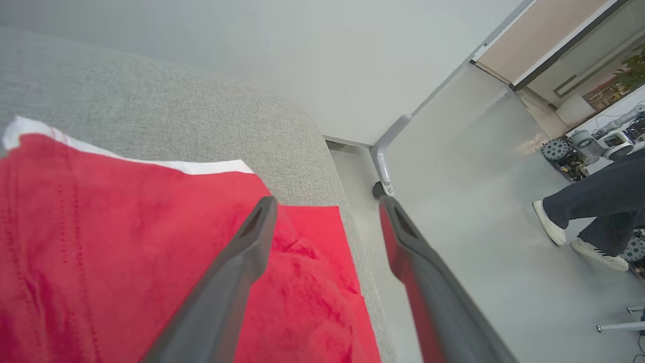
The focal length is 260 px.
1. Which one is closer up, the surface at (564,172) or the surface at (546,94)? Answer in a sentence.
Of the surface at (564,172) and the surface at (546,94), the one in front from the camera's view is the surface at (564,172).
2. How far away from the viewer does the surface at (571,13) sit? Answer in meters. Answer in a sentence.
The surface at (571,13) has a depth from the camera of 2.28 metres.
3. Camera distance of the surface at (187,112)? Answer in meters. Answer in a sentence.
The z-distance from the camera to the surface at (187,112) is 0.25 metres.
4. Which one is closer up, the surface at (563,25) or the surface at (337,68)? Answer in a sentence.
Of the surface at (563,25) and the surface at (337,68), nearest the camera position is the surface at (337,68).
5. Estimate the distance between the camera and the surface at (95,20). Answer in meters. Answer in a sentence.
Relative to the camera, the surface at (95,20) sits at a depth of 0.43 metres.
